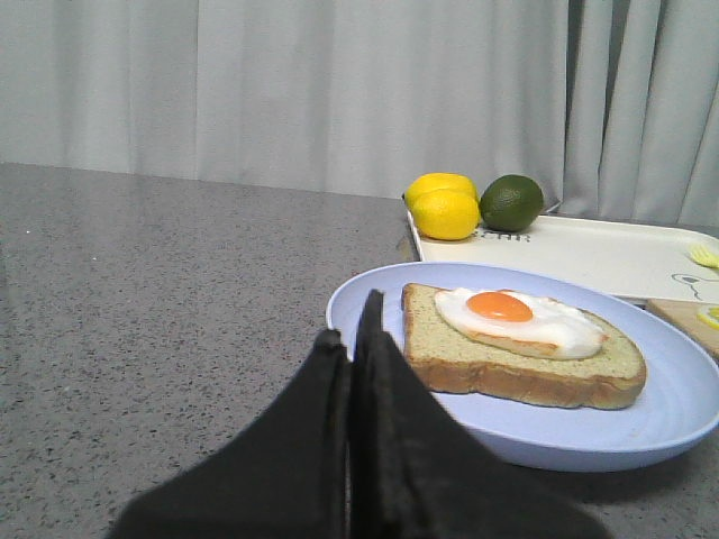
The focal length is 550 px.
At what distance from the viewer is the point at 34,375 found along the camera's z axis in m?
0.297

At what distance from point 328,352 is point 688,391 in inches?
11.30

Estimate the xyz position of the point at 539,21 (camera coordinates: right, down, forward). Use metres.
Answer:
(0.232, -0.288, 0.718)

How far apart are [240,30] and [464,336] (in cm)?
55.4

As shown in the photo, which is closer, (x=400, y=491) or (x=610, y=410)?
(x=400, y=491)

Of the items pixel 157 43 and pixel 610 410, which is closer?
pixel 610 410

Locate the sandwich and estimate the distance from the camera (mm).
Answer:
(522, 349), 309 mm

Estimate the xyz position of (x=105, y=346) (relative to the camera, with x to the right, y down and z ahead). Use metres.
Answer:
(-0.152, 0.061, 0.331)

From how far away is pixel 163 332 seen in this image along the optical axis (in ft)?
1.156

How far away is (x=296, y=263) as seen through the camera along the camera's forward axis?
500 mm

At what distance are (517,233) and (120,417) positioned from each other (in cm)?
51.0

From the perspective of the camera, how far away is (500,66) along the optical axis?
2.425 feet

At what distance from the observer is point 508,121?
76.6cm

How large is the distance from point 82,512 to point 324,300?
235mm

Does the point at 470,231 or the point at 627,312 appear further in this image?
the point at 470,231

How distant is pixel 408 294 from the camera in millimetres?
386

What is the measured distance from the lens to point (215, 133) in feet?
2.492

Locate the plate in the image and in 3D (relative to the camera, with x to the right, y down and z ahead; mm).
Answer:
[674, 417], at (166, 91, 293)

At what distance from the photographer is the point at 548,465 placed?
0.240m
